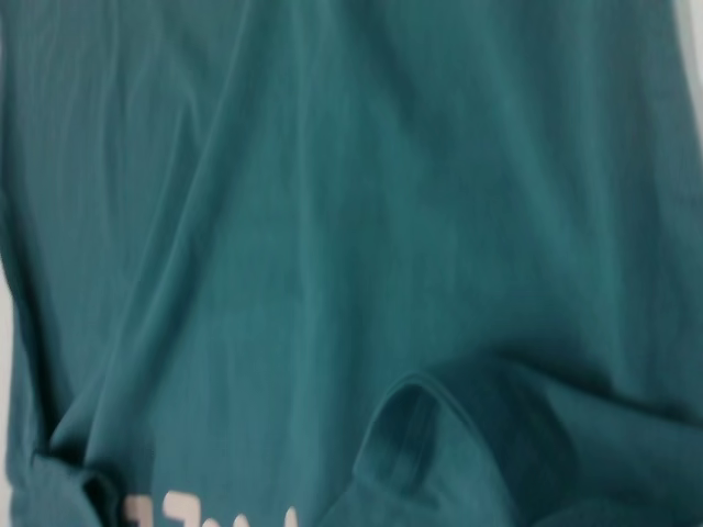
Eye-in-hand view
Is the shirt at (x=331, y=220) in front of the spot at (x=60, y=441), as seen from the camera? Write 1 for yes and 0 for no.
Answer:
1
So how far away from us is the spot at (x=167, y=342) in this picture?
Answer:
35.2 cm
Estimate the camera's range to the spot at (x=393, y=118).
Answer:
27.2 cm
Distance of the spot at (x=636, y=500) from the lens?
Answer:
19.0 cm
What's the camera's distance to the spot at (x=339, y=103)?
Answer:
29.1 cm
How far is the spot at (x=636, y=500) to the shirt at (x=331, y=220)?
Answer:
15.7 cm
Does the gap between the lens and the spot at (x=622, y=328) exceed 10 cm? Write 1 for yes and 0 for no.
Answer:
1
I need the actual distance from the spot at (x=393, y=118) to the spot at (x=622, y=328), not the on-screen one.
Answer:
12.4 cm
